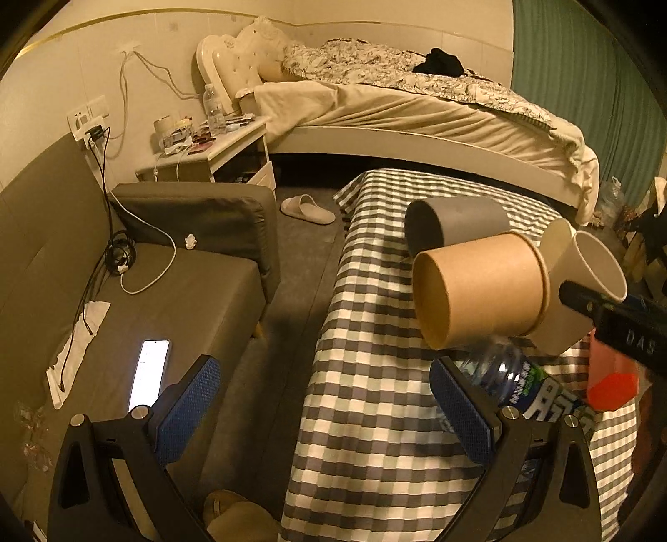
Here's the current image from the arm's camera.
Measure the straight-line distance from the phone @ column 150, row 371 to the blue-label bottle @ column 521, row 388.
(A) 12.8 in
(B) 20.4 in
(B)
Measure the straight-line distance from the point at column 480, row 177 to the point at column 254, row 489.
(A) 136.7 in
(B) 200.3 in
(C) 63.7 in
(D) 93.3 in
(C)
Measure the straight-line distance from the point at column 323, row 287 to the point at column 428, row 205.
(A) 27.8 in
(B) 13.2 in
(A)
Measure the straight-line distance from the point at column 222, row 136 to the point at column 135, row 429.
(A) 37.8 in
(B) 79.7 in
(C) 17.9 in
(A)
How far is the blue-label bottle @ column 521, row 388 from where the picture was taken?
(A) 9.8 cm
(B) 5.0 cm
(A)
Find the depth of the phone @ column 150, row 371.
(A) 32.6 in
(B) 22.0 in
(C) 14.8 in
(C)
